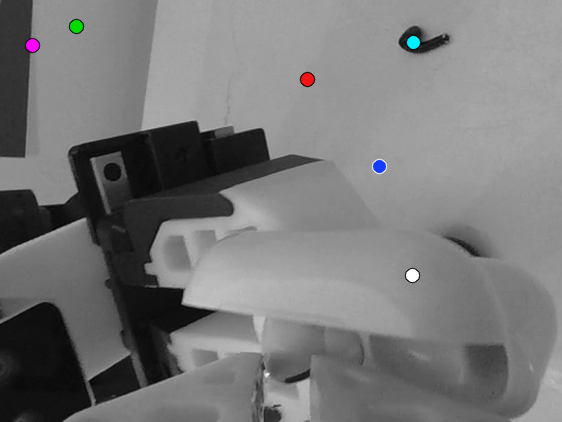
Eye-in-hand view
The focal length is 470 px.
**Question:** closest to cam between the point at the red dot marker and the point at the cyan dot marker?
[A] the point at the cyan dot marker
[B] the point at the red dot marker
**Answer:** [A] the point at the cyan dot marker

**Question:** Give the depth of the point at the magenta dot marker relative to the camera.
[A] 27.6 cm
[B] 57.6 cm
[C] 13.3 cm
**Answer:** [B] 57.6 cm

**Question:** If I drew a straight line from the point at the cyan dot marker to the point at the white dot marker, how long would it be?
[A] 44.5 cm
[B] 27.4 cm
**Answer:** [B] 27.4 cm

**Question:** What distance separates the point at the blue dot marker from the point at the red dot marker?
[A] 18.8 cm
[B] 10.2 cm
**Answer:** [B] 10.2 cm

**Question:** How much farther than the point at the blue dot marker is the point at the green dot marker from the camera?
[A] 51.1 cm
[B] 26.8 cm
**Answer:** [B] 26.8 cm

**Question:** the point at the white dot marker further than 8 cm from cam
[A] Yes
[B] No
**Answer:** [B] No

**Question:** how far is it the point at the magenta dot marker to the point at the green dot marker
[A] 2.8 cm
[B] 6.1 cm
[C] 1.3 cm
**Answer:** [B] 6.1 cm

